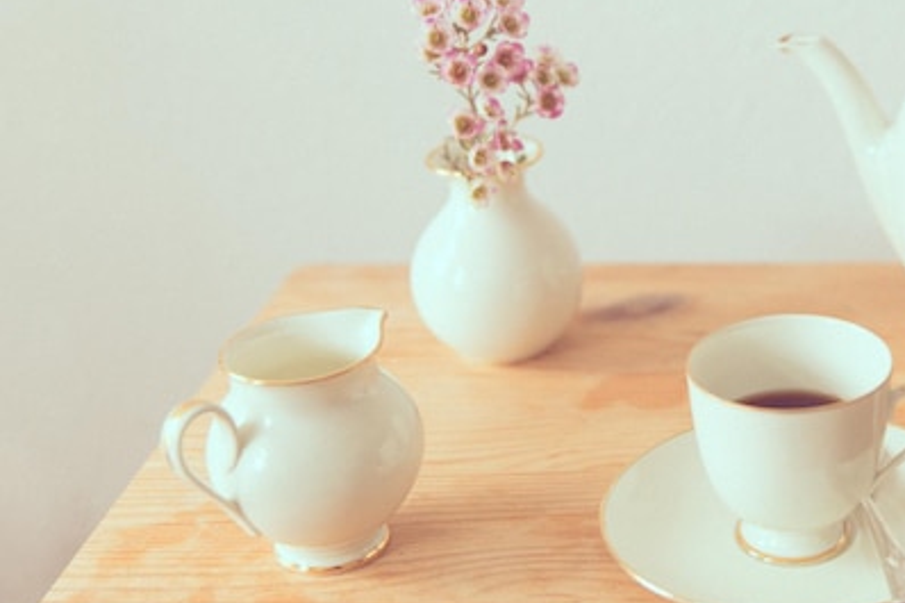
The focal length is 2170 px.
Can you tell me which is farther away, the white vase at (496, 274) or the white saucer at (744, 585)?
The white vase
Can you tell me which is farther away, the spot at pixel (244, 130) or the white teacup at (796, 428)?
The spot at pixel (244, 130)
Can you tell me which is farther away, the spot at pixel (205, 162) or the spot at pixel (765, 533)?
The spot at pixel (205, 162)
